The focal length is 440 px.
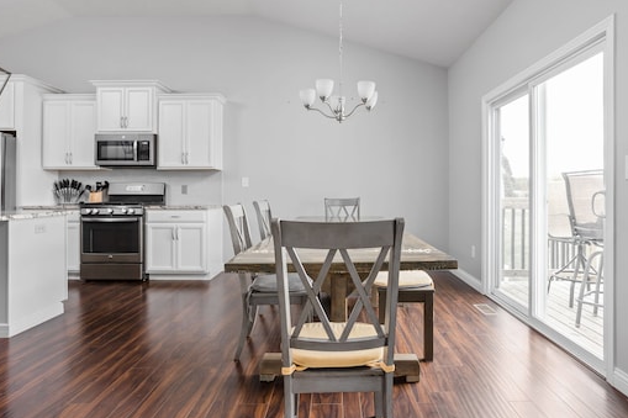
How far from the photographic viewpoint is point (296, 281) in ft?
9.35

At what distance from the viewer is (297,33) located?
546 cm

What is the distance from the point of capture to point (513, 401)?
82.1 inches

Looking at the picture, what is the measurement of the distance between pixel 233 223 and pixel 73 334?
158 centimetres

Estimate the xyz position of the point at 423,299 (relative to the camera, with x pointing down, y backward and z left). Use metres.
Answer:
(0.53, -2.57, -0.65)

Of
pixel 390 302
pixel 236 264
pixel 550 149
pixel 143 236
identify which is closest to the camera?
pixel 390 302

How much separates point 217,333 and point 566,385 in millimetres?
2220

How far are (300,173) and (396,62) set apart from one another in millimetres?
1862

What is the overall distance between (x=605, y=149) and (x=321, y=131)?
142 inches

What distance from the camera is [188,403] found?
2.17m

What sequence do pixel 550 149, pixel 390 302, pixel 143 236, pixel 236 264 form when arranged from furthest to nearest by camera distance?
pixel 143 236 > pixel 550 149 > pixel 236 264 > pixel 390 302

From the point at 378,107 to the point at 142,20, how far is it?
318 centimetres

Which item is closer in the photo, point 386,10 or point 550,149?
point 550,149

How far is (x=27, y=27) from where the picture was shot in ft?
18.5

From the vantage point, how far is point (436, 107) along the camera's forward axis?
5.45m

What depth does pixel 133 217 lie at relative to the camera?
4.99 metres

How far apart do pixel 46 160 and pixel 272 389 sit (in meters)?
4.45

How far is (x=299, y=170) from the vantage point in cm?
552

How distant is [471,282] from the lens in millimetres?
4604

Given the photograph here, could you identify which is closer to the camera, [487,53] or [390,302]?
[390,302]

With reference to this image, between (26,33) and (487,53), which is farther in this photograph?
(26,33)

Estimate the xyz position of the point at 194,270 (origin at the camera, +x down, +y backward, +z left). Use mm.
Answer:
(688, -5053, 1338)

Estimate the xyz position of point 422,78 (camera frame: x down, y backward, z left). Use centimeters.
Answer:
(-166, -544, -138)
